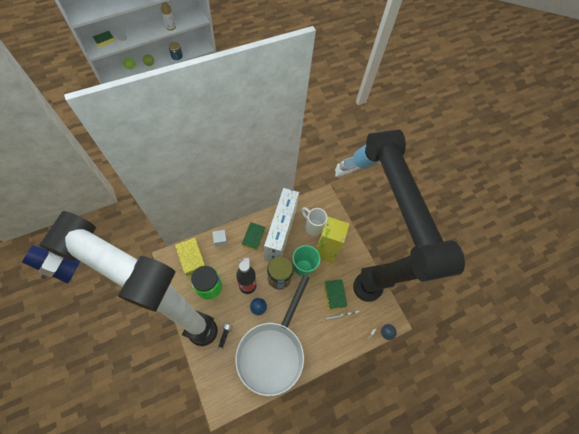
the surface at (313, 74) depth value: 2.80 meters
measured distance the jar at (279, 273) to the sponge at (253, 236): 0.21 meters
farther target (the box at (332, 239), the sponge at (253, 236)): the sponge
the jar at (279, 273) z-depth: 1.20 meters
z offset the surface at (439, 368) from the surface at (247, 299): 0.71 meters
